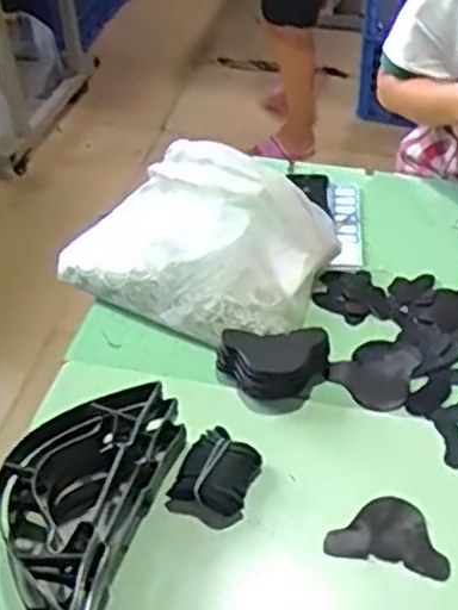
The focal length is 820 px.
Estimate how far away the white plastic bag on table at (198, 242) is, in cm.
114.2
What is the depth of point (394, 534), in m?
0.874
